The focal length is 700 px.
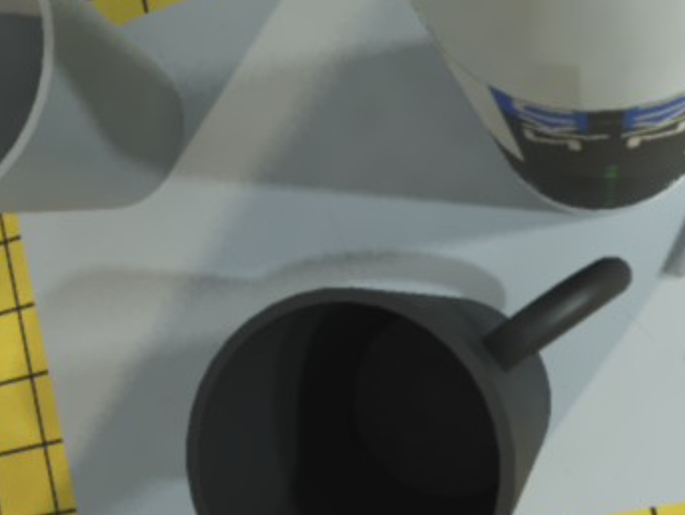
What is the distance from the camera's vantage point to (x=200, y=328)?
0.275 metres

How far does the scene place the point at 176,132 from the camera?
0.278 m

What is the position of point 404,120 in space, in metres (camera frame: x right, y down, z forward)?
(0.023, -0.048, 0.252)

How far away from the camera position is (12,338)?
1.003ft

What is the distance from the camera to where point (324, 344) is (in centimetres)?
20.1

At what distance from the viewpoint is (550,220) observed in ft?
0.756

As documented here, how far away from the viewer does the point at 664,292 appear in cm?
21.6

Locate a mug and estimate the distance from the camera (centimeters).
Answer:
(376,446), 24.2 centimeters

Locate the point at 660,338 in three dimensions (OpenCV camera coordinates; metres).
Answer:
(0.103, 0.026, 0.215)

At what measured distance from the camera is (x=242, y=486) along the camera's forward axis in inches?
6.58

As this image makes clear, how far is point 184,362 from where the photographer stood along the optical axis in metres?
0.276
